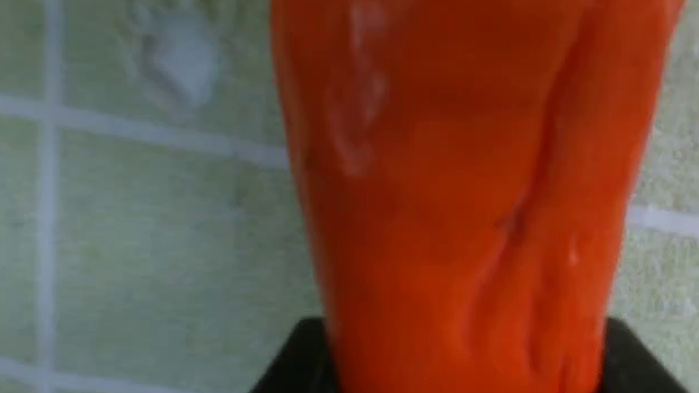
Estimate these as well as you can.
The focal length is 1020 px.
What's the distance to the point at 385,194 from the camera position?
A: 1.8 centimeters
B: 8.1 centimeters
C: 2.9 centimeters
D: 4.9 centimeters
B
For this image, determine the depth of the point at 522,170.
A: 3.8 centimeters
B: 8.0 centimeters
B
Distance from camera to the point at 32,50 minus distance to the point at 373,122: what is it?
A: 6.7 centimeters
B: 12.4 centimeters
A
distance camera the point at 202,166
A: 25.7 centimeters
B: 81.1 centimeters
C: 14.5 centimeters
D: 45.7 centimeters
C
Depth estimate for the point at 113,342, please.
A: 15.7 centimeters
B: 3.9 centimeters
C: 7.8 centimeters
D: 1.9 centimeters
A
Give the depth of the point at 569,30 relative to the camera.
A: 7.4 centimeters
B: 4.1 centimeters
C: 2.3 centimeters
A
